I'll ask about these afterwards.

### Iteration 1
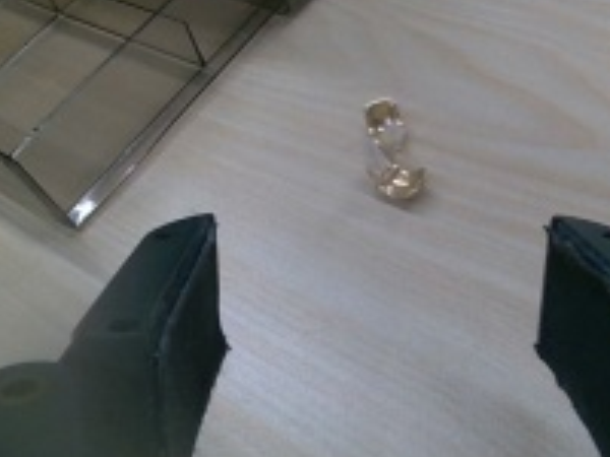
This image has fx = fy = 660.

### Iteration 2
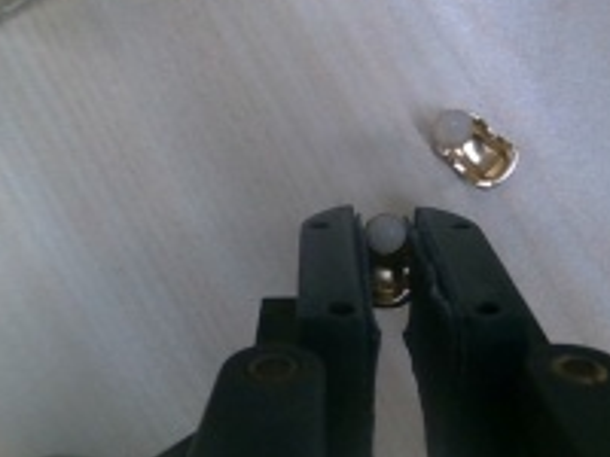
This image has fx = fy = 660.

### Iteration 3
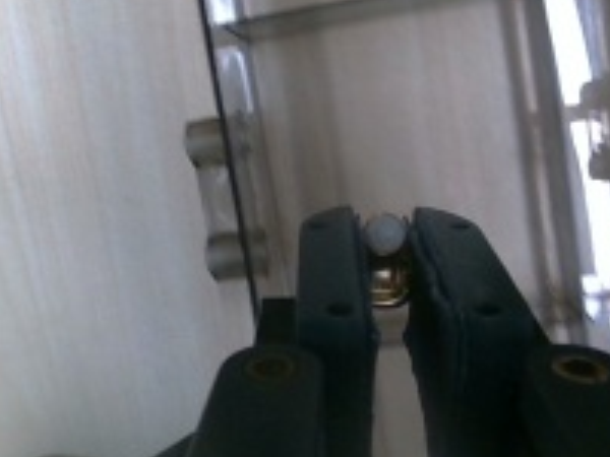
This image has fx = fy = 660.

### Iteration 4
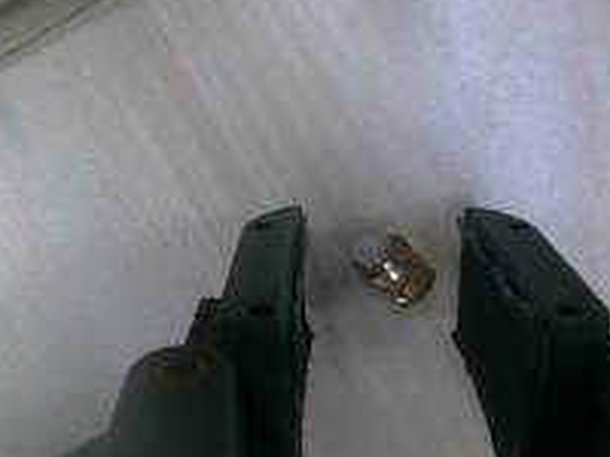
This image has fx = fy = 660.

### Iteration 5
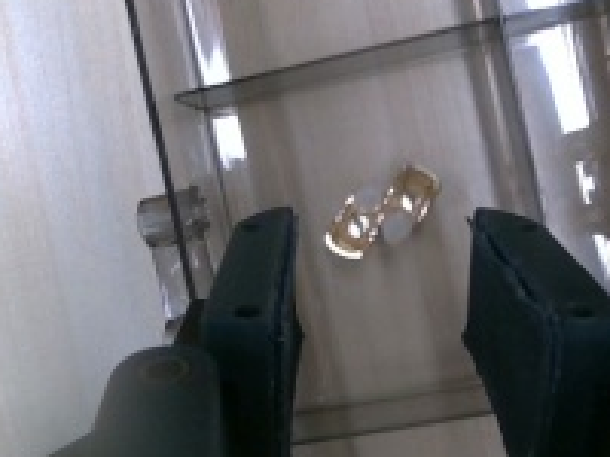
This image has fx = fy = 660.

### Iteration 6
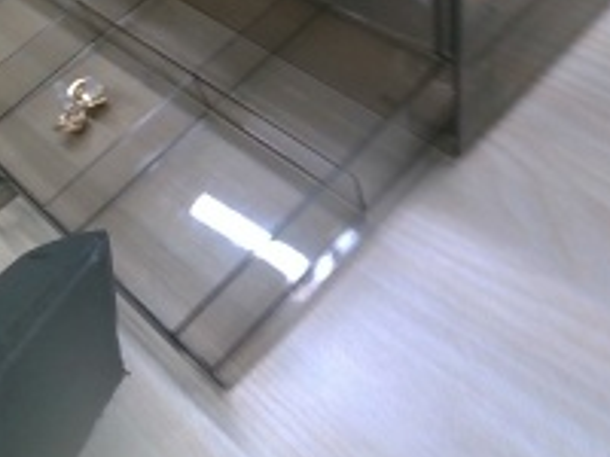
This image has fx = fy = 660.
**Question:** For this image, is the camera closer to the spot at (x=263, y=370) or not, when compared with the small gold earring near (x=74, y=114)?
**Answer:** Yes

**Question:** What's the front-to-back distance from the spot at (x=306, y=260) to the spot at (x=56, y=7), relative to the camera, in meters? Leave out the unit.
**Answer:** 0.091

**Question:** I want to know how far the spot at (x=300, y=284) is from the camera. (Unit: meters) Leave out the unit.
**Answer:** 0.191

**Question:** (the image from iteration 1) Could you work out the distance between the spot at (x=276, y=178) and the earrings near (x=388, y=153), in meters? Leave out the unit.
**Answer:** 0.031

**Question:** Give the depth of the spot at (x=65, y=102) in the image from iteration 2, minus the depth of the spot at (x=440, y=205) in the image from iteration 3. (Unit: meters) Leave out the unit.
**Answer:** -0.032

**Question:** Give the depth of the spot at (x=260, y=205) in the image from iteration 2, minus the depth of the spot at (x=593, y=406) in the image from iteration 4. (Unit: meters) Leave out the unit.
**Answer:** 0.050

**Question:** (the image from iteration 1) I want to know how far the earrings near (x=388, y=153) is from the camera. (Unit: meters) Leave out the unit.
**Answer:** 0.179

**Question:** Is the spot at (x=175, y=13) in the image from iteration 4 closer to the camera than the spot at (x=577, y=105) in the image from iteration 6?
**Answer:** Yes

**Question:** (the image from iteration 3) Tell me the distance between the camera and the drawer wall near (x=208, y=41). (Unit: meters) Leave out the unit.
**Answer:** 0.154

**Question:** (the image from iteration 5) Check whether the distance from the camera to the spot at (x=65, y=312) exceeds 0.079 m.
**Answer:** Yes

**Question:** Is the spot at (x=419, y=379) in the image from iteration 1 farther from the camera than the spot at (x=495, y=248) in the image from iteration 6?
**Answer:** No

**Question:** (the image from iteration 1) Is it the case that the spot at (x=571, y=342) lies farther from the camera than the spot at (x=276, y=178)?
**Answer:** No

